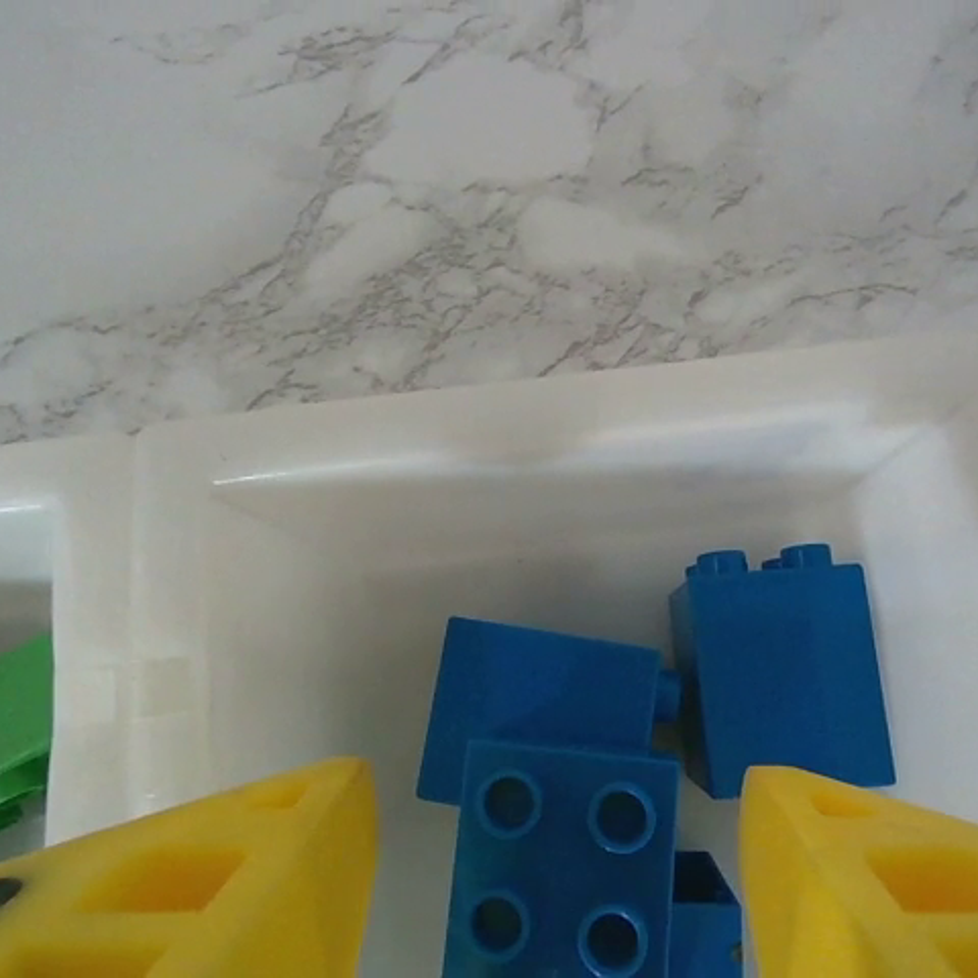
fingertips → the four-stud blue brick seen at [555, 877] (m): 0.025
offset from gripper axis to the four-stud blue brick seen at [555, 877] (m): 0.001 left and 0.023 down
